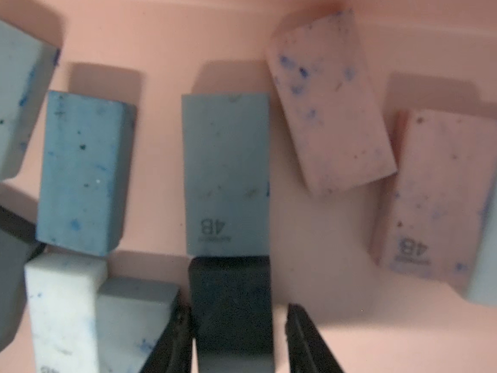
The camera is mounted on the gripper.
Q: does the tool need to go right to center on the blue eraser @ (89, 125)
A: No
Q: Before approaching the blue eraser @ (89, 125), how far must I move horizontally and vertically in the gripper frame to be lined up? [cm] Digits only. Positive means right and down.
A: [-4.2, -5.6]
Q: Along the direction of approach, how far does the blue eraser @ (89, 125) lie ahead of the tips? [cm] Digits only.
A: 1.6
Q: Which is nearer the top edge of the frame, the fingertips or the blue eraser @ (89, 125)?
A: The blue eraser @ (89, 125)
